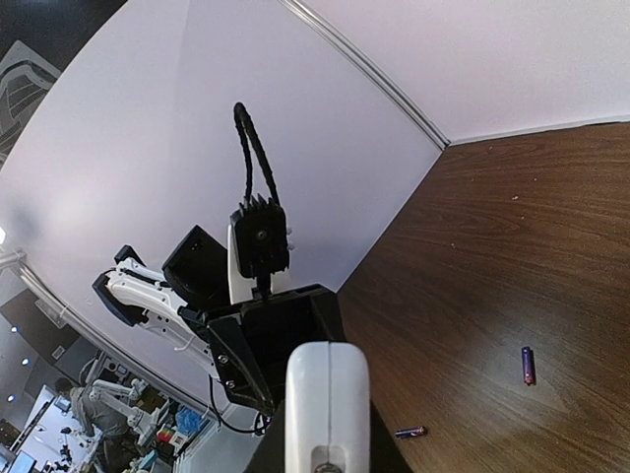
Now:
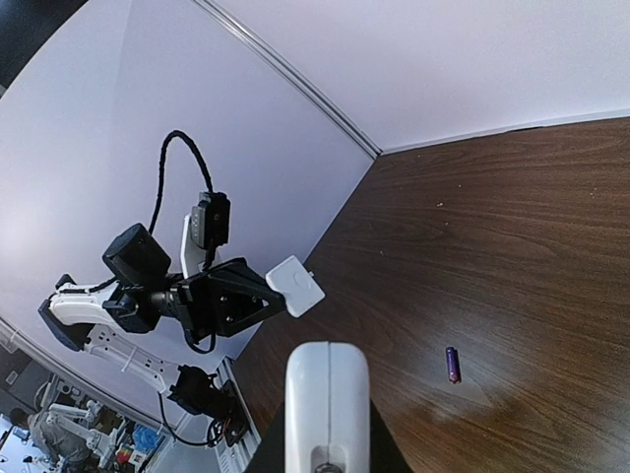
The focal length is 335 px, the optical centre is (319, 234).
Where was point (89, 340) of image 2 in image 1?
[146, 319]
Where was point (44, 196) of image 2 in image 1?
[102, 174]
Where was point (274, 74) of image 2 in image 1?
[341, 58]
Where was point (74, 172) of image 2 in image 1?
[134, 151]
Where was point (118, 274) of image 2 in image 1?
moved
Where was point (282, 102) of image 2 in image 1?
[349, 88]
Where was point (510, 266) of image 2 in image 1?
[590, 265]
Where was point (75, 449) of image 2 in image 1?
[114, 424]
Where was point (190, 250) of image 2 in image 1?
moved
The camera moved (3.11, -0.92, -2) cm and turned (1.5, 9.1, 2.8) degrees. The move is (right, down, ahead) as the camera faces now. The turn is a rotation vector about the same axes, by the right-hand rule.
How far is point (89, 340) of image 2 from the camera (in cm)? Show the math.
In image 1: (146, 319)
Lens distortion: too large to triangulate
Depth by eye ≈ 49.3 cm
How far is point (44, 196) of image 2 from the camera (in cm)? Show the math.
In image 1: (102, 174)
Lens distortion: too large to triangulate
Depth by eye ≈ 62.8 cm
